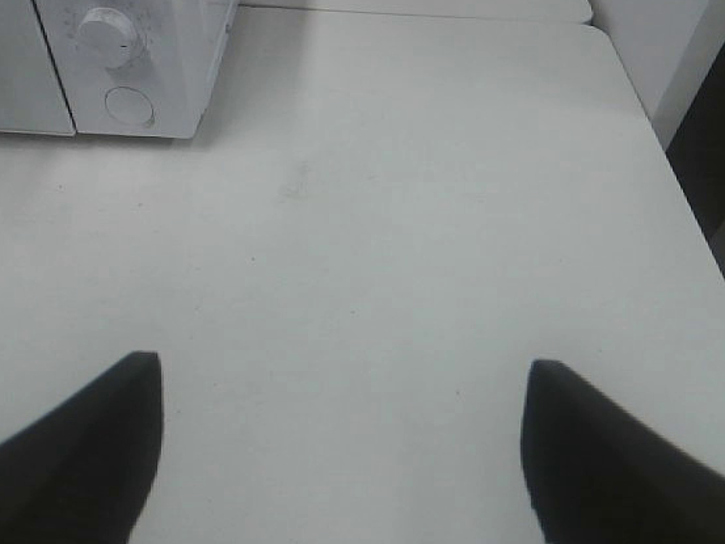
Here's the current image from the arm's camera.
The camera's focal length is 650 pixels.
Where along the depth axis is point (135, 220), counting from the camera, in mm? 476 mm
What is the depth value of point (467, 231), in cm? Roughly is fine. 49 cm
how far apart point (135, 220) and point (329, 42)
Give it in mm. 286 mm
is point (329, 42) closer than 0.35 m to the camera nope
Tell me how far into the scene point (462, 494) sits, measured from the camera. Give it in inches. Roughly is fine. 14 in
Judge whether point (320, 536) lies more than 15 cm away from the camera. yep
